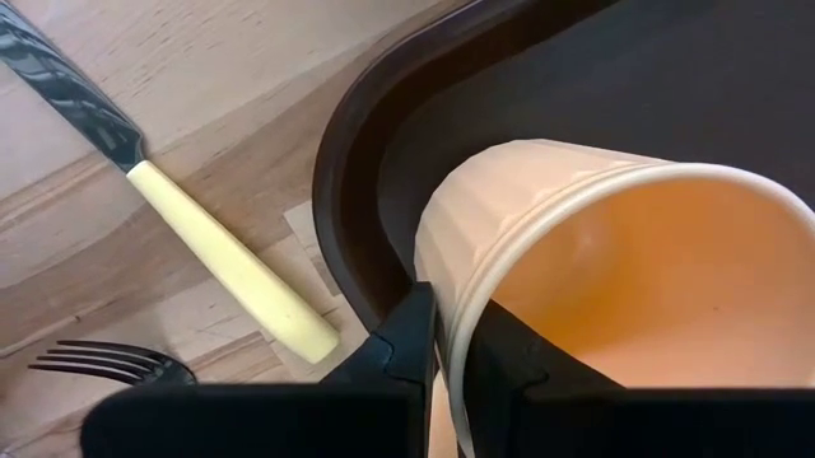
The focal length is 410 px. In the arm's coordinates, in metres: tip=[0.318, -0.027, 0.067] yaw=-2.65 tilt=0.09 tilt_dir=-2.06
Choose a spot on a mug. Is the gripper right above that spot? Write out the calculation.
Mug: at (637, 269)
Going straight down, the gripper lands at: (448, 304)
Error right in the picture ≈ 0.069 m
Error up in the picture ≈ -0.003 m
Picture right, in the arm's axes = (cos(yaw), sin(yaw)) = (cos(-2.65), sin(-2.65)) = (-0.882, -0.472)
Picture up, in the arm's axes = (-sin(yaw), cos(yaw)) = (0.472, -0.882)
Move = error right × picture right + error up × picture up = 0.069 × (-0.882, -0.472) + (-0.003) × (0.472, -0.882) = (-0.062, -0.030) m
New position = tip + move = (0.318, -0.027) + (-0.062, -0.030) = (0.256, -0.057) m
Distance to move = √((-0.062)² + (-0.030)²) = 0.069 m
Lined up (within 0.02 m)? 0.069 ≥ 0.02, so no
